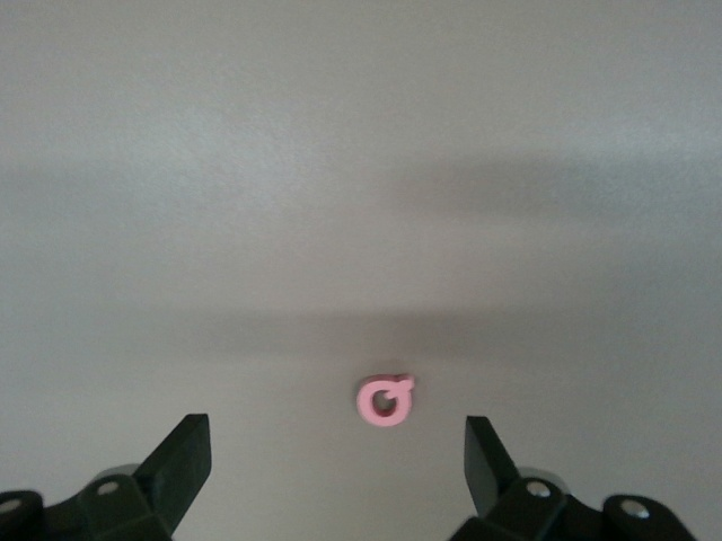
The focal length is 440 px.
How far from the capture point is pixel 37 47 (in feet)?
0.82

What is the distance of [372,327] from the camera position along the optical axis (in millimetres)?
275

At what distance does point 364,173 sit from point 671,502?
29.3 centimetres

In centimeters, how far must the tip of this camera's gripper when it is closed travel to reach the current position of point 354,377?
11.9

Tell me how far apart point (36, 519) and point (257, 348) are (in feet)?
0.61

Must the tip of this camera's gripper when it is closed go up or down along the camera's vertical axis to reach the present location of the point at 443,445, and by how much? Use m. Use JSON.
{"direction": "down", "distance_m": 0.051}

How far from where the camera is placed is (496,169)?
0.816 feet

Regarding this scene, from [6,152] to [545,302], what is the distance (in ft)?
1.12

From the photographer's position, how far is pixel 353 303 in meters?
0.27

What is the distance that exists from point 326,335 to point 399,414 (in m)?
0.07

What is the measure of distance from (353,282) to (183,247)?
0.11 m

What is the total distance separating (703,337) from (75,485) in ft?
1.43

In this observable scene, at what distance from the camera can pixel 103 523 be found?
0.09m

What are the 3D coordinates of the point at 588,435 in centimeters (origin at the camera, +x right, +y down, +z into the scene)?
(14.4, 10.4, 28.0)

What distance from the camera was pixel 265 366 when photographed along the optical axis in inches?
11.25

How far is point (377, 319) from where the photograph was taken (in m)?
0.27

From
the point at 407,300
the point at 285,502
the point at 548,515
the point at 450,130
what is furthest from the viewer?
the point at 285,502

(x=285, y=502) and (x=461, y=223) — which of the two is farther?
(x=285, y=502)

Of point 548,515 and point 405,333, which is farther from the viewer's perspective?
point 405,333

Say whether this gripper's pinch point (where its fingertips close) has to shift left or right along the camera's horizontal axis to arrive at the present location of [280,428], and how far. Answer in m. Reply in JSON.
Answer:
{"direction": "left", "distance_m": 0.047}

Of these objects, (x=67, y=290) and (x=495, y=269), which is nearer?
(x=495, y=269)

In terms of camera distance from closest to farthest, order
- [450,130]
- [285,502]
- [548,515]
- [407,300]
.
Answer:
1. [548,515]
2. [450,130]
3. [407,300]
4. [285,502]

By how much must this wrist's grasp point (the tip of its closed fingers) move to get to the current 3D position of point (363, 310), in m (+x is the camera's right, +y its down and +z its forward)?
(0.010, -0.040, 0.108)

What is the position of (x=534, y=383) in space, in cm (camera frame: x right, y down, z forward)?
(10.7, 6.9, 27.5)

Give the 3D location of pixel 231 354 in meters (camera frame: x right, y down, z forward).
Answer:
(-0.087, 0.052, 0.286)

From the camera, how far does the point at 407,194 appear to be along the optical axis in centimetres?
25.5

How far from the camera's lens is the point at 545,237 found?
0.836ft
